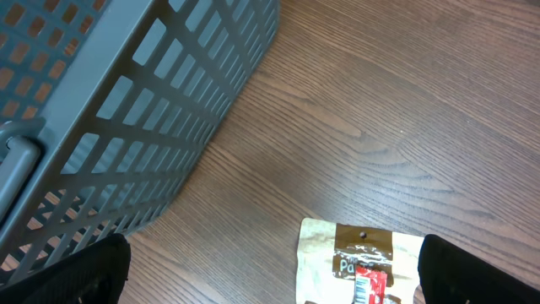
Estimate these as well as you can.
With col = int(2 * x / width), which index would the grey basket seen at 145,72 get, column 1 or column 0?
A. column 0
B. column 1
Answer:
A
Hand placement for shoving the beige pouch seen at 338,246 away from the gripper: left or right side of it, from the camera's view?
A. right
B. left
Answer:
B
In a top-bottom mirrored copy of this photo, which side shows the grey basket seen at 145,72, right or left?
A. left
B. right
Answer:
A
